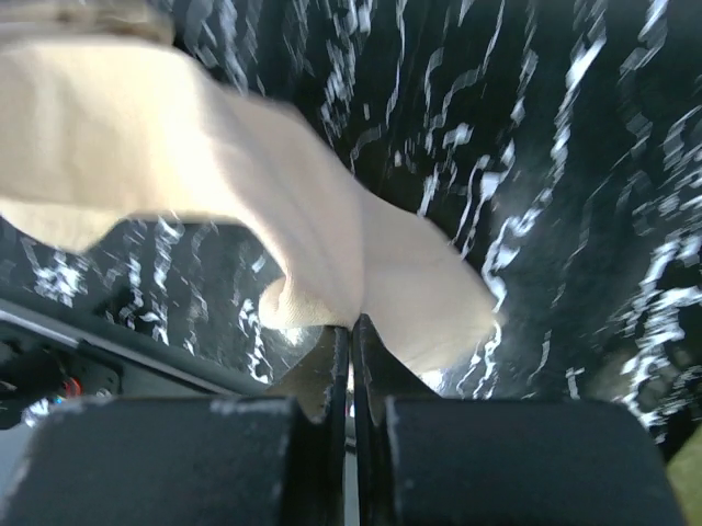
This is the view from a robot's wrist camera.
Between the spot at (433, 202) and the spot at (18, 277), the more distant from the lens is the spot at (18, 277).
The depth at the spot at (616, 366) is 361 millimetres.
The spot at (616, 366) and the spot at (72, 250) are 569 millimetres apart.
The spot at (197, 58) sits 399 millimetres from the camera.
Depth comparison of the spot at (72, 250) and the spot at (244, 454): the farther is the spot at (72, 250).
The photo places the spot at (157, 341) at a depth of 485 millimetres.
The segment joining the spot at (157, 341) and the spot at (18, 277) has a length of 205 millimetres.
